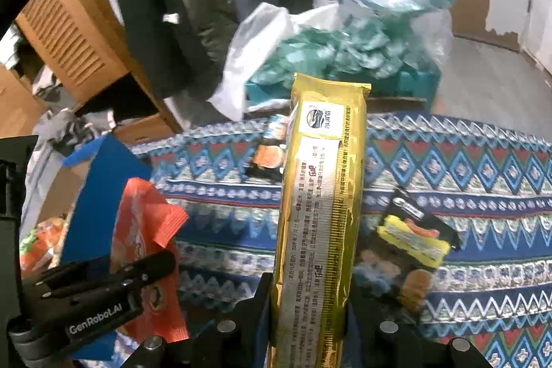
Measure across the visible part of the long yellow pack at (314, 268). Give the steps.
Physical span ≈ 3.0 cm
Edge pixels: (274, 264), (351, 273)
Span in the image = √((351 - 274)² + (273 - 264)²) = 78 px
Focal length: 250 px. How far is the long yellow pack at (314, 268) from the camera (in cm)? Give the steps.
Distance from the camera = focal length × physical span / span in the image = 250 × 3.0 / 78 = 9.6 cm
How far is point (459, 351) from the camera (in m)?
0.060
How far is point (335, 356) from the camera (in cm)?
9.1
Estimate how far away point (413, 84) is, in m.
0.348
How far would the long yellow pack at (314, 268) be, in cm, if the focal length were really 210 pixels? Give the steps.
Distance from the camera = focal length × physical span / span in the image = 210 × 3.0 / 78 = 8.1 cm
